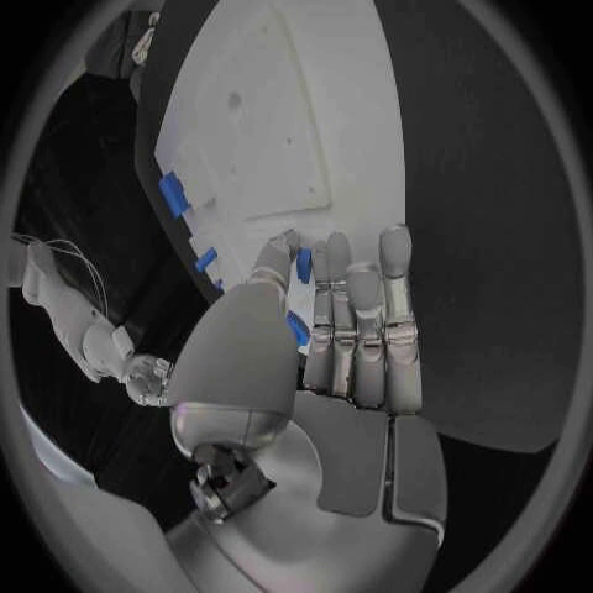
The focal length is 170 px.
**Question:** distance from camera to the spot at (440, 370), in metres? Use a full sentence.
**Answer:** The distance from the camera to the spot at (440, 370) is 0.136 m.

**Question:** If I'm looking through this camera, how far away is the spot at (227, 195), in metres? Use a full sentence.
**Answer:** Along the camera's viewing axis, the spot at (227, 195) is 0.161 m out.

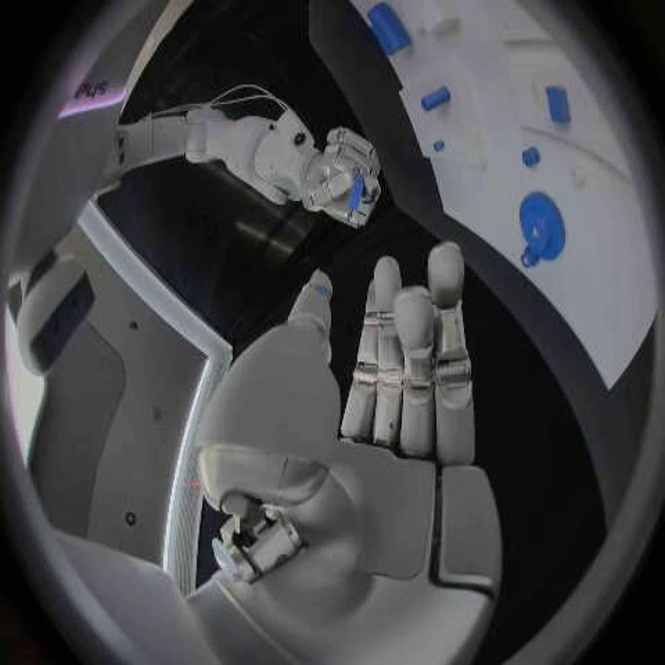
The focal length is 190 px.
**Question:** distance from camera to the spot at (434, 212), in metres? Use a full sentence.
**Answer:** The distance from the camera to the spot at (434, 212) is 0.405 m.

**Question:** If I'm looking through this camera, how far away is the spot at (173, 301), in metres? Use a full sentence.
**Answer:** Along the camera's viewing axis, the spot at (173, 301) is 1.220 m out.

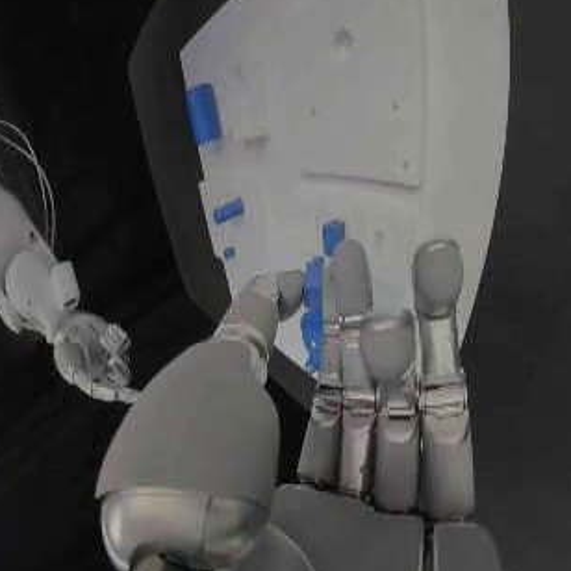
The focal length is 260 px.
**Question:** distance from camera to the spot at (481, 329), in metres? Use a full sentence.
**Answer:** The distance from the camera to the spot at (481, 329) is 0.144 m.

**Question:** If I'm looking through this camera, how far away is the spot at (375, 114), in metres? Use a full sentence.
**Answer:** Along the camera's viewing axis, the spot at (375, 114) is 0.147 m out.

